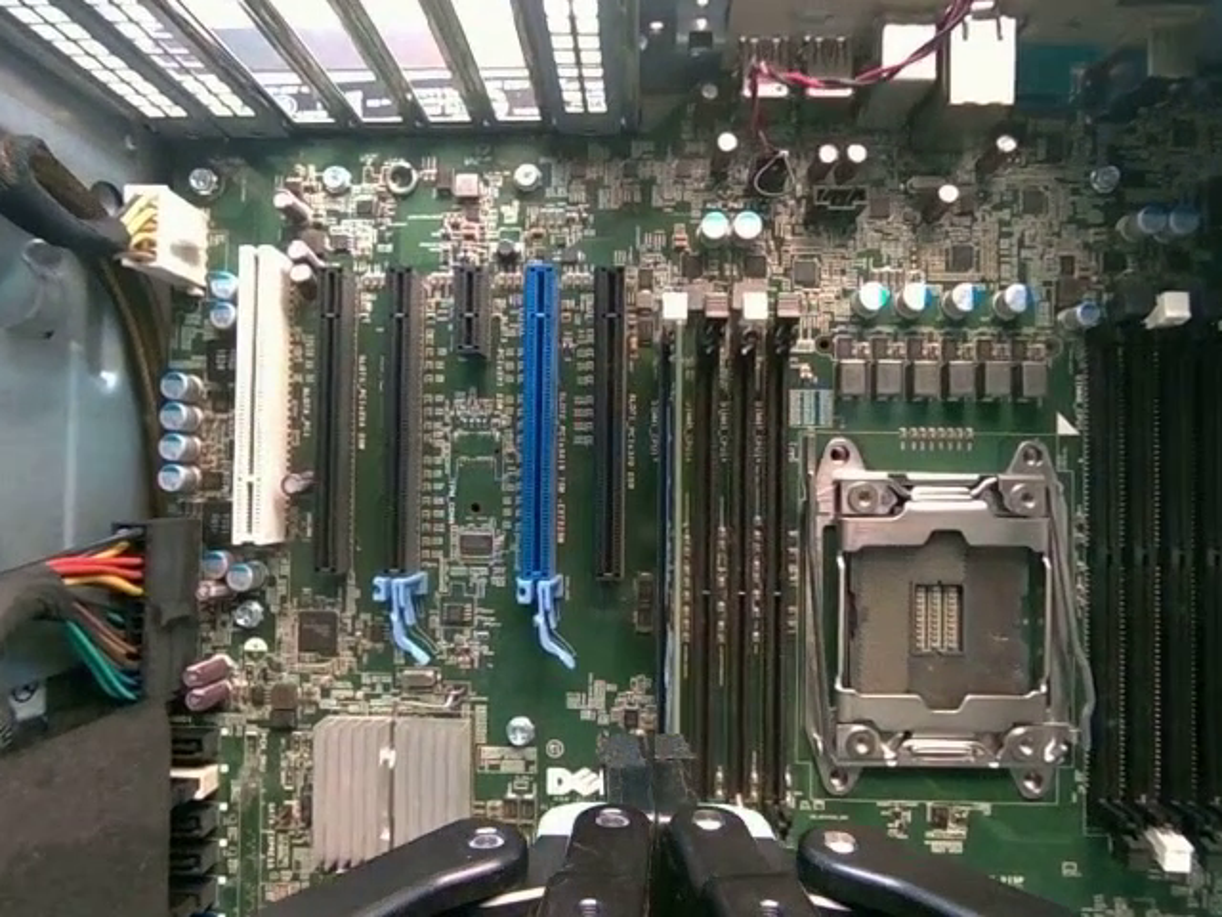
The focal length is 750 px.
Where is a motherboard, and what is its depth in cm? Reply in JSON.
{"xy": [434, 486], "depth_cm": 22.6}
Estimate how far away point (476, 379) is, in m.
0.227
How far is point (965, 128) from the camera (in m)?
0.209
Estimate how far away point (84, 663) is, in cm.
20.8
